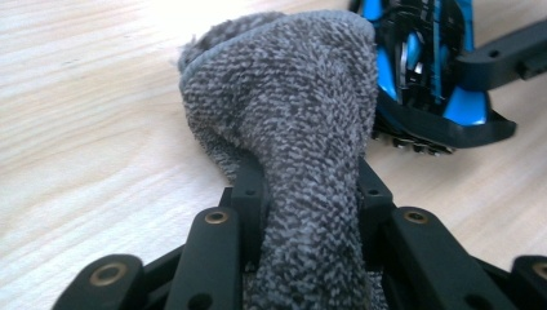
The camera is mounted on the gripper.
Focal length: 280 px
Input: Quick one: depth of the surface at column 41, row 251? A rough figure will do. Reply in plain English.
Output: The picture puts the surface at column 41, row 251 at a depth of 4 in.
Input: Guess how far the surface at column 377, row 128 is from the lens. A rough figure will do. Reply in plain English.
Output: Along the camera's viewing axis, the surface at column 377, row 128 is 5 in out.
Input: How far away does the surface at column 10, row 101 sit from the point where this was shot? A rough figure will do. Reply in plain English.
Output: The surface at column 10, row 101 has a depth from the camera of 5 in.
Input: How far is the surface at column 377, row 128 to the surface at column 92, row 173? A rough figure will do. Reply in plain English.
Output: The surface at column 377, row 128 and the surface at column 92, row 173 are 5 in apart.
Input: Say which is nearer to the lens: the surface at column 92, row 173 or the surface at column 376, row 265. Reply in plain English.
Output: Of the surface at column 92, row 173 and the surface at column 376, row 265, nearest the camera position is the surface at column 376, row 265.
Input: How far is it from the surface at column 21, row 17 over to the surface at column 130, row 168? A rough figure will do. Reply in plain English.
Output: The vector from the surface at column 21, row 17 to the surface at column 130, row 168 has a length of 4 in.
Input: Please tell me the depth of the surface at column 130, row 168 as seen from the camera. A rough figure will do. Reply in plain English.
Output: The distance between the lens and the surface at column 130, row 168 is 5 in.
